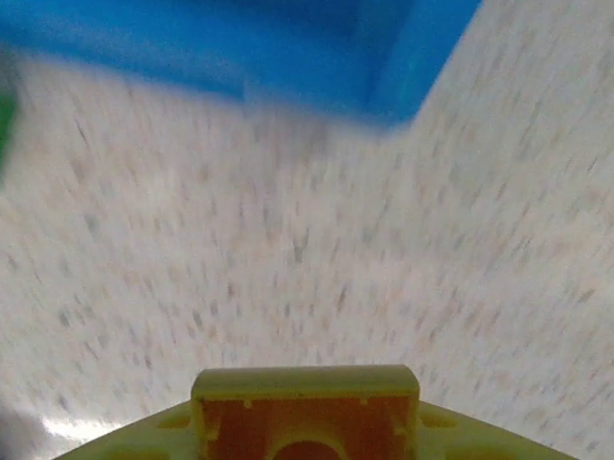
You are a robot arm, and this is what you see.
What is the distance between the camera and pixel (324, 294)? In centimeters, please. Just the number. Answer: 17.7
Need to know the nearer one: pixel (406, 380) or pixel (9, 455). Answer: pixel (406, 380)
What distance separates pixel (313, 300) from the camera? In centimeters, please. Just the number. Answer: 17.6
